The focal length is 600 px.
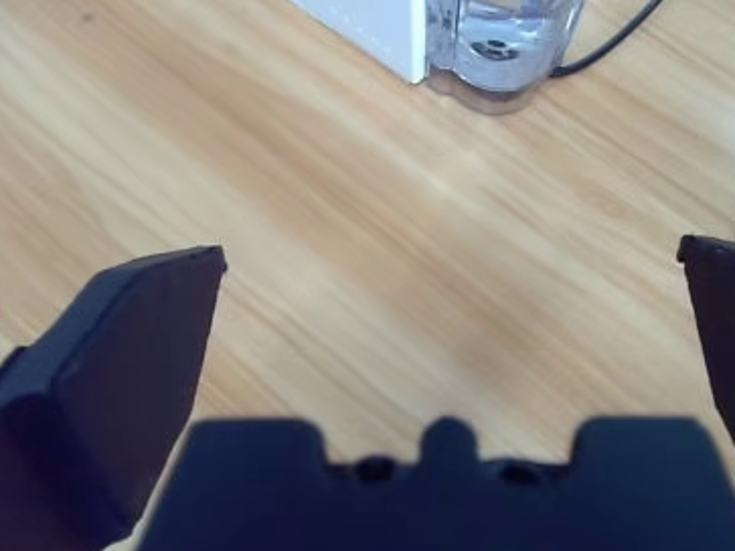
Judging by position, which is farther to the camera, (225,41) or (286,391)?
(225,41)

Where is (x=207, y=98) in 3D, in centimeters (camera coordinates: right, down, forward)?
(-10.3, -11.6, 41.3)

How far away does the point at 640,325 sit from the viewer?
0.338 meters

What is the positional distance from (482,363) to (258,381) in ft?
0.414

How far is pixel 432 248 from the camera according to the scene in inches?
14.36

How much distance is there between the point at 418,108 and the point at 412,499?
372 mm

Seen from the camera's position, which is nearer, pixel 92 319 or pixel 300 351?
pixel 92 319

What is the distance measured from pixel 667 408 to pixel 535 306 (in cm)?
9.4

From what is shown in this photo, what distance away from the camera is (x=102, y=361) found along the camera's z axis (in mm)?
86

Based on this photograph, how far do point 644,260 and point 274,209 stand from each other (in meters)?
0.230

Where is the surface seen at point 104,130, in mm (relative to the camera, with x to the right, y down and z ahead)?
(-165, -92, 410)

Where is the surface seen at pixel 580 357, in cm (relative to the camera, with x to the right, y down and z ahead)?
(12.2, 4.8, 33.4)

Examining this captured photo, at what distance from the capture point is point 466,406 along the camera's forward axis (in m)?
0.331

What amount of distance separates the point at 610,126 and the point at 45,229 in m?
0.358

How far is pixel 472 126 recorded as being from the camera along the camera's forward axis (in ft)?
1.284

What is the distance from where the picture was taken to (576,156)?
1.241ft

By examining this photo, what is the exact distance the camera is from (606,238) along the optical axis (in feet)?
1.173

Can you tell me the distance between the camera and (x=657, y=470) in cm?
5.1

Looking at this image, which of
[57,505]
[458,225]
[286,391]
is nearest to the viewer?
[57,505]

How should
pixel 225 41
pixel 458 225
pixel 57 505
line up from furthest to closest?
pixel 225 41, pixel 458 225, pixel 57 505

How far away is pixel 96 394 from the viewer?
0.277 ft

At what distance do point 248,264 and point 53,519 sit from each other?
0.292 metres

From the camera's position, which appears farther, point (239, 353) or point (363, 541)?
point (239, 353)
